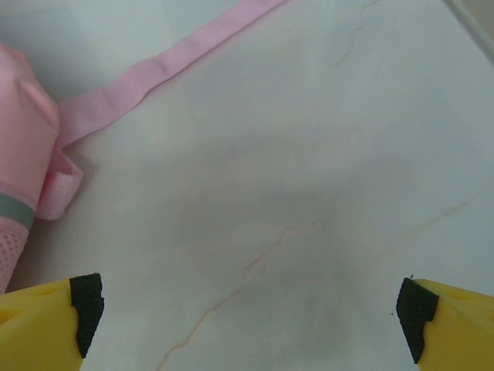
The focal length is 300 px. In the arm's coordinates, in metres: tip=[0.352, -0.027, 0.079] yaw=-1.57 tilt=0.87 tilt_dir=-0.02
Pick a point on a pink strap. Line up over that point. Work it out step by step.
Pink strap: at (170, 62)
Where the gripper would land: (246, 302)
Offset right in the image ≈ -0.053 m
Offset up in the image ≈ 0.154 m
Image right, in the arm's axes = (cos(yaw), sin(yaw)) = (cos(-1.57), sin(-1.57)) = (0.001, -1.000)
Image up, in the arm's axes = (-sin(yaw), cos(yaw)) = (1.000, 0.001)
Move = offset right · image right + offset up · image up = -0.053 · (0.001, -1.000) + 0.154 · (1.000, 0.001) = (0.154, 0.053) m
Goal = tip + move = (0.352, -0.027) + (0.154, 0.053) = (0.506, 0.026) m
Length of the move = √(0.154² + 0.053²) = 0.163 m
Already lined up (within 0.02 m)? 0.163 ≥ 0.02, so no
